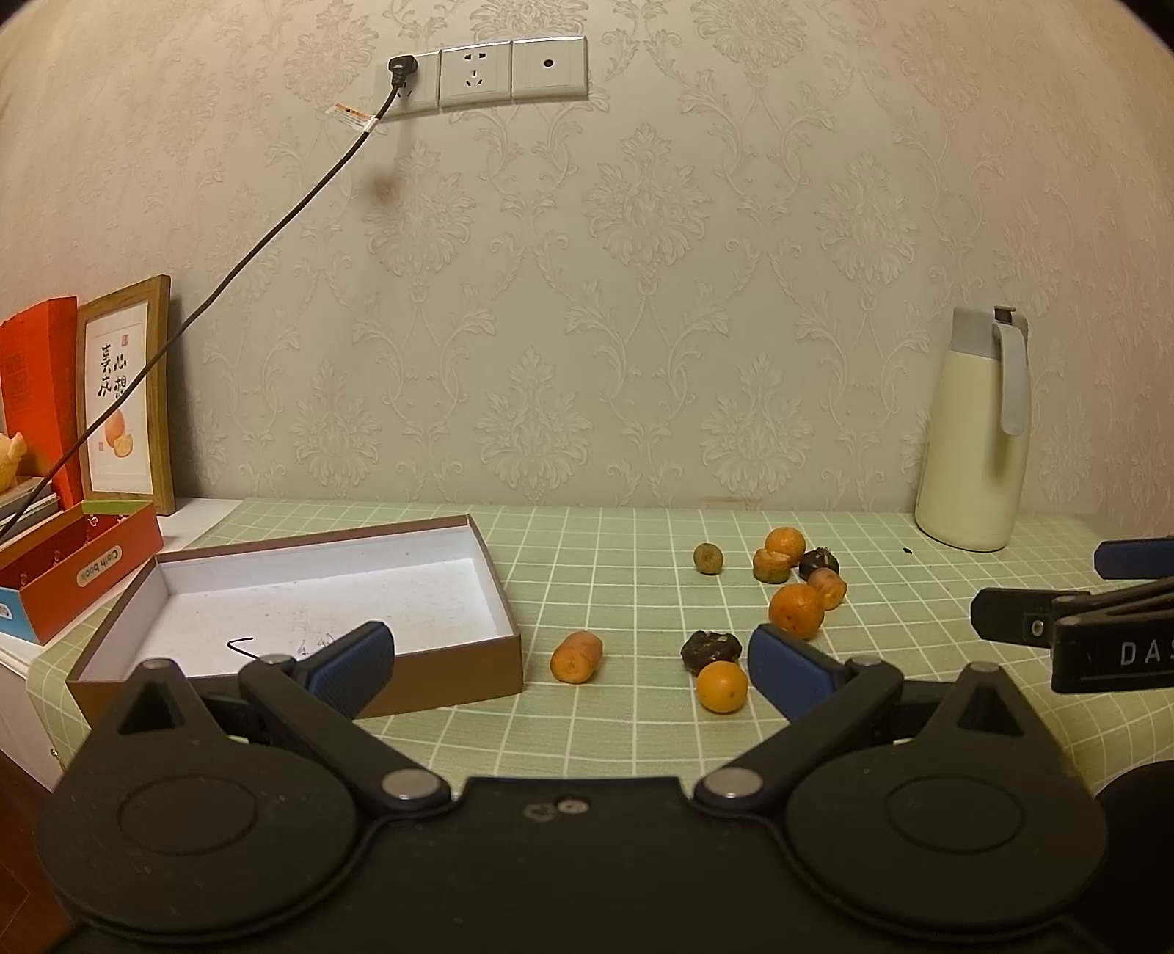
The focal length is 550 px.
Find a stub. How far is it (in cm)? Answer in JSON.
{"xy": [577, 655], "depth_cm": 34.7}
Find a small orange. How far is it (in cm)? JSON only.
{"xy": [721, 687], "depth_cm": 30.9}
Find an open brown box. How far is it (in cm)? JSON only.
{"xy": [309, 595], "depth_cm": 44.8}
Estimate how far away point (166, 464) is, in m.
0.626
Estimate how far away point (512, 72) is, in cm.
49.0
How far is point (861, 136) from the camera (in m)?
0.482
